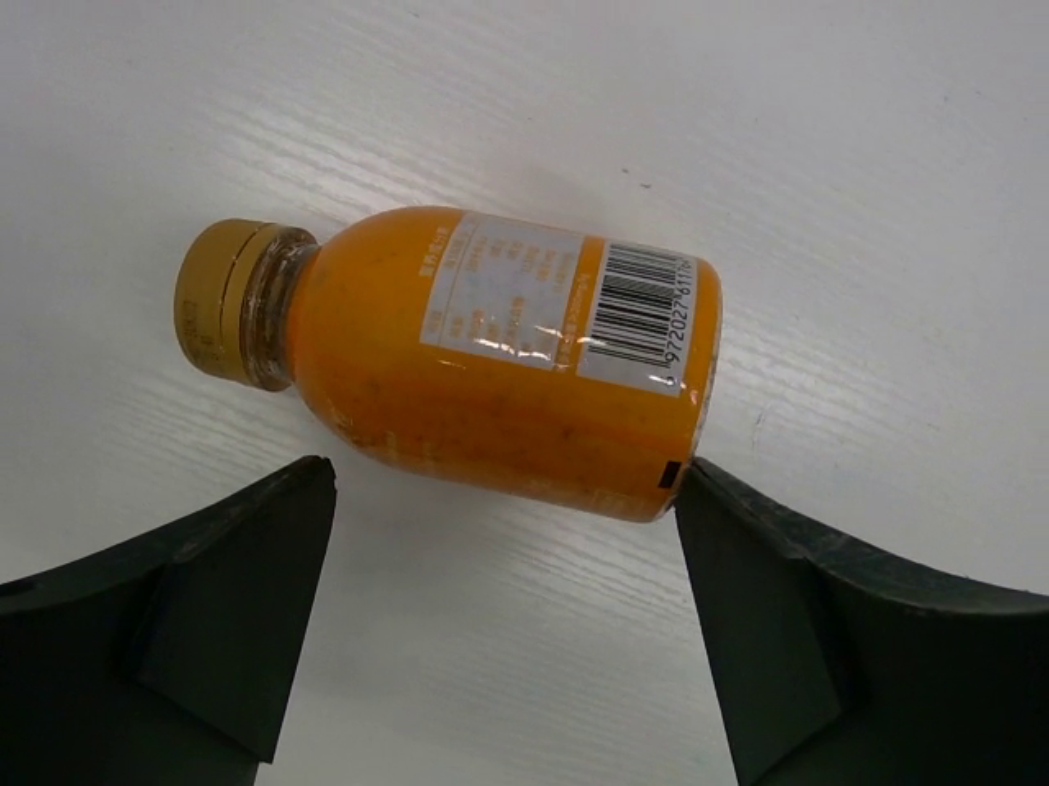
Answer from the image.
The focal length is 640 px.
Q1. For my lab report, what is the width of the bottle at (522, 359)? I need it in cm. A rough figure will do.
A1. Roughly 5 centimeters.

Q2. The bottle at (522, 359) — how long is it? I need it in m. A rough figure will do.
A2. Best guess, 0.11 meters.

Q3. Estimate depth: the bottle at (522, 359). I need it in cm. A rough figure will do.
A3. 12 centimeters.

